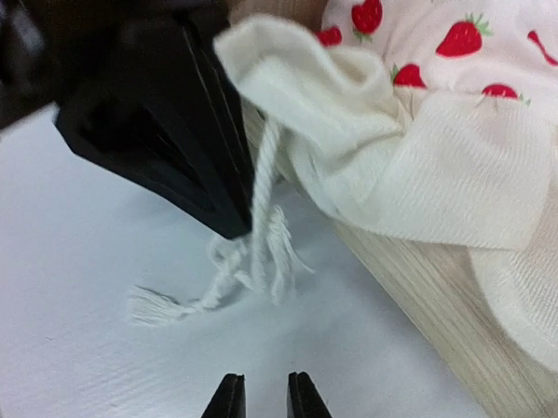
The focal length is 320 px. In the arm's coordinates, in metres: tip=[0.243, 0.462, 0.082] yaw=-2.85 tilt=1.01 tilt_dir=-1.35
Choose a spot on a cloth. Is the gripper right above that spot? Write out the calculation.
Cloth: at (465, 167)
Going straight down, the gripper lands at: (253, 392)
Gap right in the image ≈ 0.051 m
Gap up in the image ≈ 0.047 m
Image right, in the arm's axes = (cos(yaw), sin(yaw)) = (cos(-2.85), sin(-2.85)) = (-0.958, -0.287)
Image up, in the arm's axes = (-sin(yaw), cos(yaw)) = (0.287, -0.958)
Move = gap right × image right + gap up × image up = 0.051 × (-0.958, -0.287) + 0.047 × (0.287, -0.958) = (-0.035, -0.060) m
Target = tip + move = (0.243, 0.462) + (-0.035, -0.060) = (0.208, 0.402) m
Distance to move = √((-0.035)² + (-0.060)²) = 0.069 m
Lined up (within 0.02 m)? 0.069 ≥ 0.02, so no
